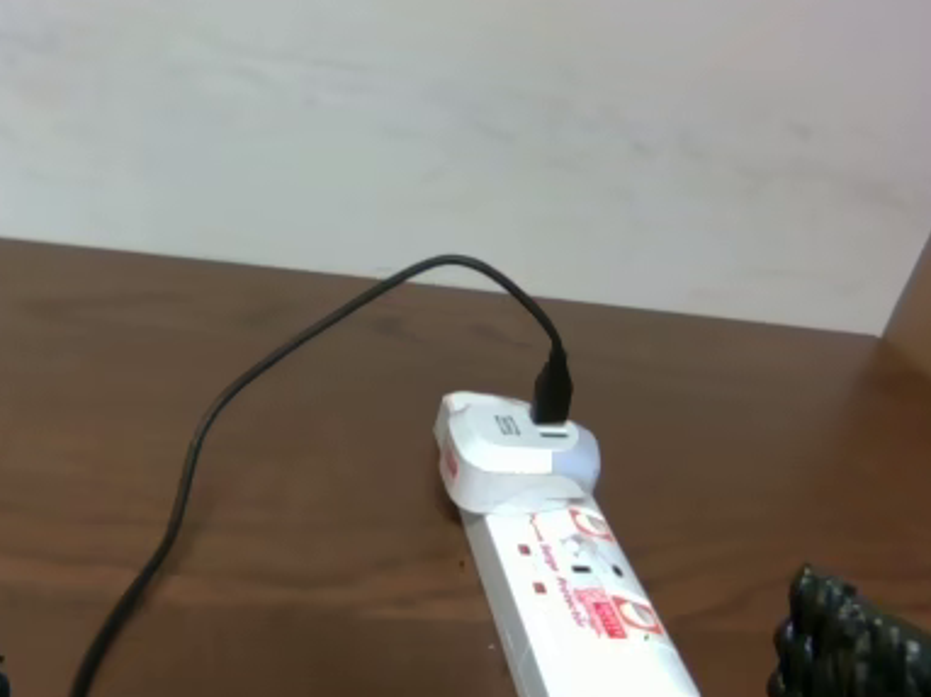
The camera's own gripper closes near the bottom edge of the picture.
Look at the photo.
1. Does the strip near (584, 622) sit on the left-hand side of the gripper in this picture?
no
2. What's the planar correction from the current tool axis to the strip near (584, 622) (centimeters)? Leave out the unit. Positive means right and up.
7.9, -13.1
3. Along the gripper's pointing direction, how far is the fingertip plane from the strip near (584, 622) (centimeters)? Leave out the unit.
16.0
